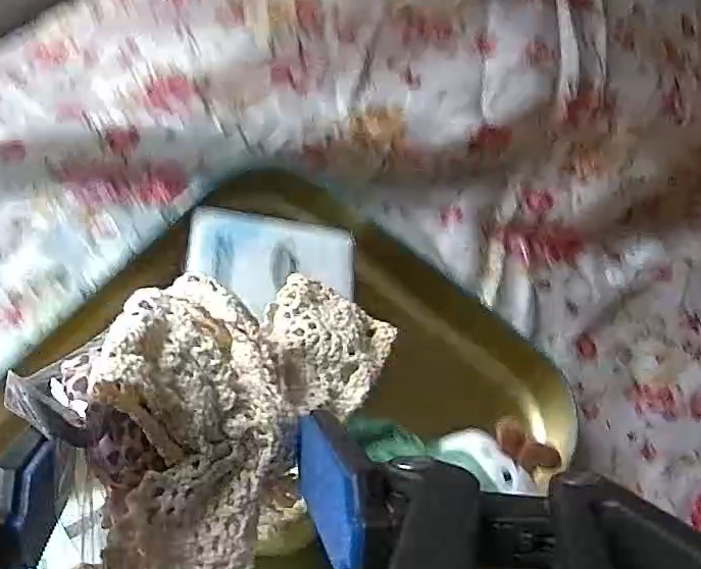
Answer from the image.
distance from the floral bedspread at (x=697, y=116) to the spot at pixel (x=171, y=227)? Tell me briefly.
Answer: Around 29.8 cm.
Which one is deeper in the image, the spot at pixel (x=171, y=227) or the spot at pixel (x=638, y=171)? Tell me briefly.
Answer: The spot at pixel (x=638, y=171) is the more distant one.
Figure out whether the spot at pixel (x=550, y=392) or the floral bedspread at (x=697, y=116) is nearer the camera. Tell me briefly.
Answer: The spot at pixel (x=550, y=392) is in front.
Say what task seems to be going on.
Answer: Picking up or placing a crocheted cloth
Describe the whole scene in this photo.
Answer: A gold-coloured tray sits on white fabric printed with red and orange flowers. In and over the tray are a cream crocheted cloth, a pale blue and white rectangular item, and what looks like a green, white and brown soft toy. The gripper's blue jaws reach in from the bottom of the view, on either side of the crocheted cloth.
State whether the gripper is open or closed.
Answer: The gripper is open, with its blue jaws spread apart.
